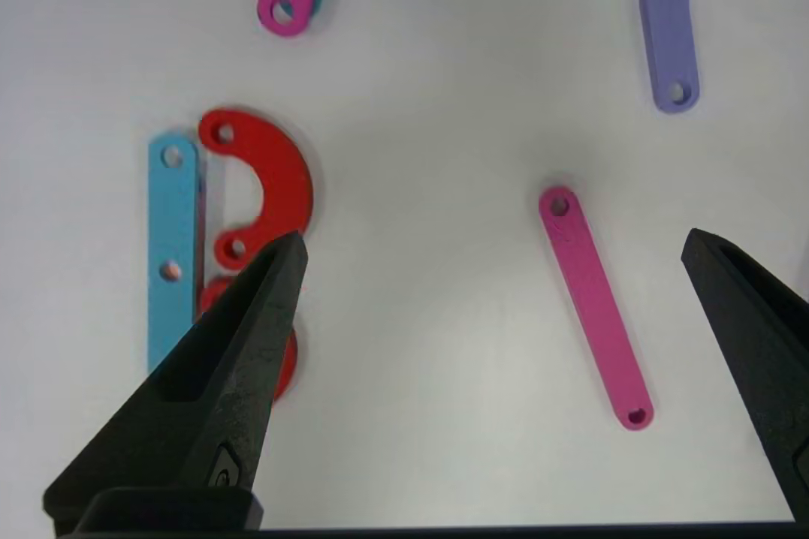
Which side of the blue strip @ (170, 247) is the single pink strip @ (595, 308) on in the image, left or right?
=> right
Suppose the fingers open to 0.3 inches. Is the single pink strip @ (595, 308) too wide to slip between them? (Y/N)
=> Y
